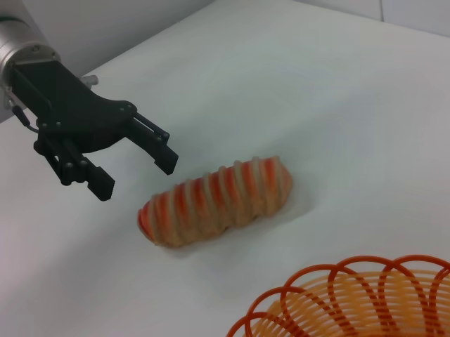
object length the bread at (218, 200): 14.3 cm
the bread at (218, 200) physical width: 5.3 cm
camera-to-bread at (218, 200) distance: 38.1 cm
